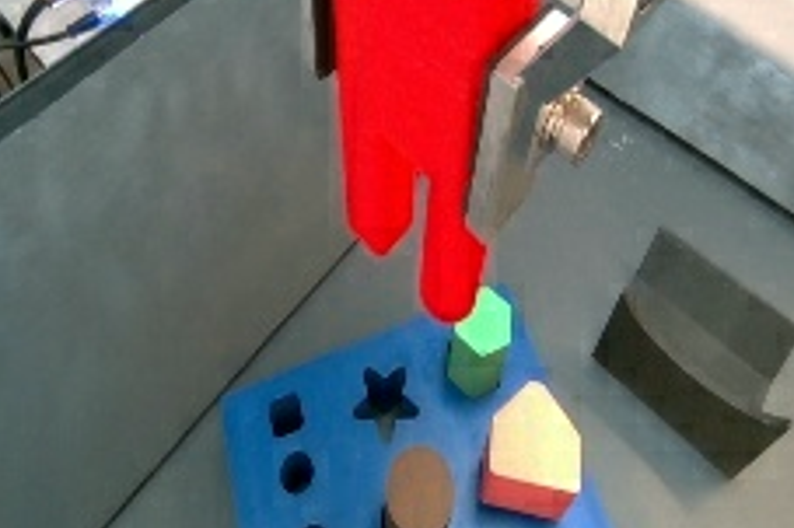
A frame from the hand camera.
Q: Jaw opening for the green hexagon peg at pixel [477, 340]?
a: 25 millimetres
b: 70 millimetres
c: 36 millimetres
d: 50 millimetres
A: c
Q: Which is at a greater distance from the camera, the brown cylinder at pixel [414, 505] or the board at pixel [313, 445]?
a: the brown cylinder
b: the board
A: b
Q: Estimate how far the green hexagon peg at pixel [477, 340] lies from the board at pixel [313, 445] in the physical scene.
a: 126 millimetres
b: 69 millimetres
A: a
